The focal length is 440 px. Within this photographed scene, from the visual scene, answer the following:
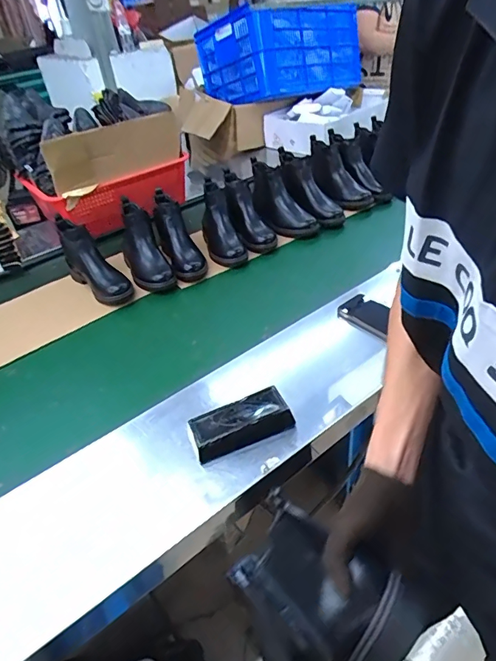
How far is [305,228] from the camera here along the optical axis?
1216mm

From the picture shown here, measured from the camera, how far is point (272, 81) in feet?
5.09

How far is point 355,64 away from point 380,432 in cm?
173.2

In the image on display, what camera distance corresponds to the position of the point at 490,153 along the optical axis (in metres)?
0.23

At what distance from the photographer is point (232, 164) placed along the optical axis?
5.592 feet

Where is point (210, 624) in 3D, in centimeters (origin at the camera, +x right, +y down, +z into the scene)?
(-9.6, 74.6, 111.9)

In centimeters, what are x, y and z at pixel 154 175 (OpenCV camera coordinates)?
(-26.1, -43.2, 123.1)

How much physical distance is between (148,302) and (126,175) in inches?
15.02

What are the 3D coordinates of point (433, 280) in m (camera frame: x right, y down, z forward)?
(0.138, -0.037, 0.329)

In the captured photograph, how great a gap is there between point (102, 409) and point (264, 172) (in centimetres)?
80.5

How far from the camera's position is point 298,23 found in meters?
1.54

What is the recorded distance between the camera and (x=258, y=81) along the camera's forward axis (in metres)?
1.55

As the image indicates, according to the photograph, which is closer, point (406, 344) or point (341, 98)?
point (406, 344)

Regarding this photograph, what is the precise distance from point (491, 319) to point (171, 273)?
88.8 centimetres

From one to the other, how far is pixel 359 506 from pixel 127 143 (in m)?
1.06

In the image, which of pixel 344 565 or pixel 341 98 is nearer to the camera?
pixel 344 565

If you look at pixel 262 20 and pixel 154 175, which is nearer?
pixel 154 175

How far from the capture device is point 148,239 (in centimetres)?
104.4

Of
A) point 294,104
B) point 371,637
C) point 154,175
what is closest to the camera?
point 371,637

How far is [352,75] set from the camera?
1.73m

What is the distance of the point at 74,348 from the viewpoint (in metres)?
0.91

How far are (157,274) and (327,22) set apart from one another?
4.114 feet

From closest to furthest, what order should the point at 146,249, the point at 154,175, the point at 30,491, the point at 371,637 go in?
the point at 371,637, the point at 30,491, the point at 146,249, the point at 154,175
